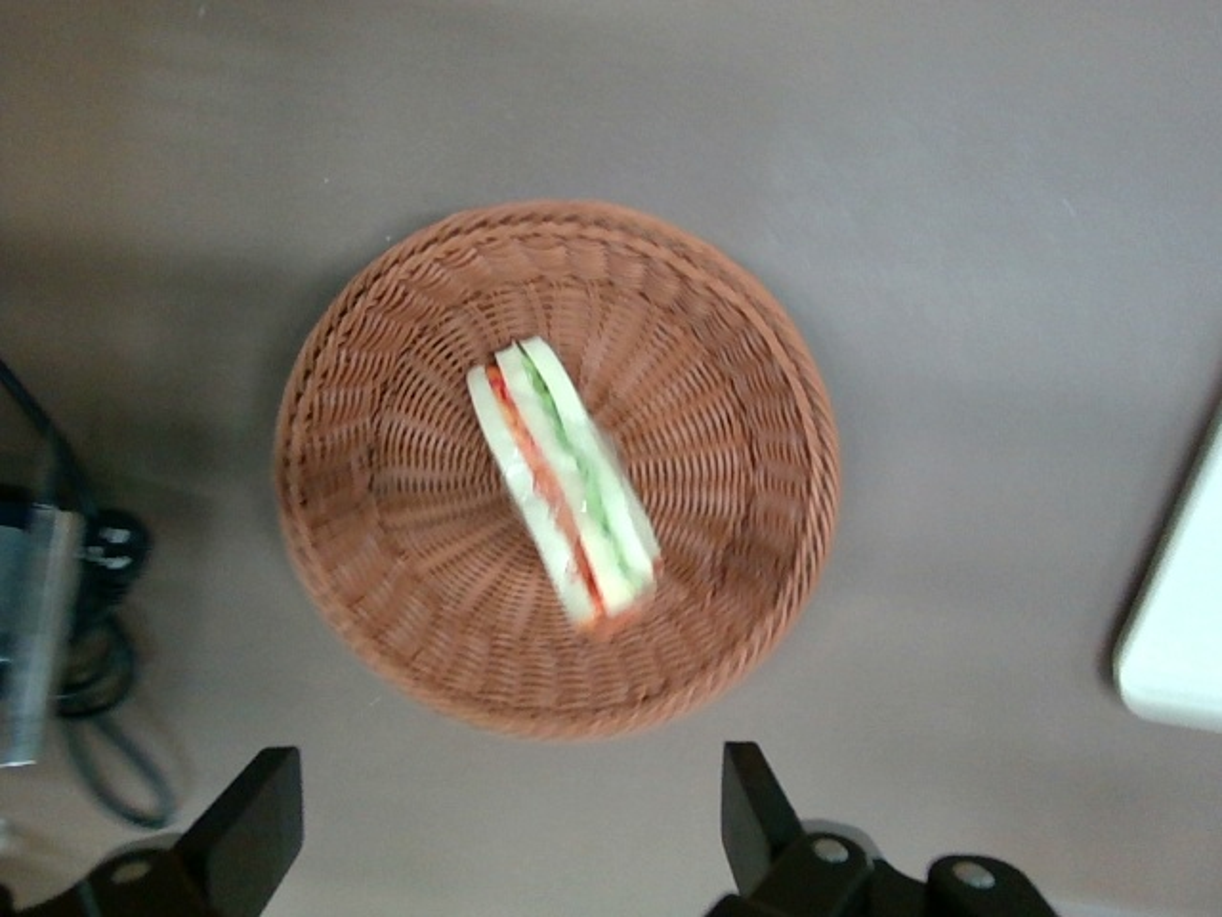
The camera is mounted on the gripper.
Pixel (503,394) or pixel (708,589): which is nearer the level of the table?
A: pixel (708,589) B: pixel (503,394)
A
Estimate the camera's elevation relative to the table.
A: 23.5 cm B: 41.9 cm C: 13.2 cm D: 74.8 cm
B
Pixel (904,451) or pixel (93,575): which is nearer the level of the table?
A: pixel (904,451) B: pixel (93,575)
A
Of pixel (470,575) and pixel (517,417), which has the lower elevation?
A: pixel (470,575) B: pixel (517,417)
A
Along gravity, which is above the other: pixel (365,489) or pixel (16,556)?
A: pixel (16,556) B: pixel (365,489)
A
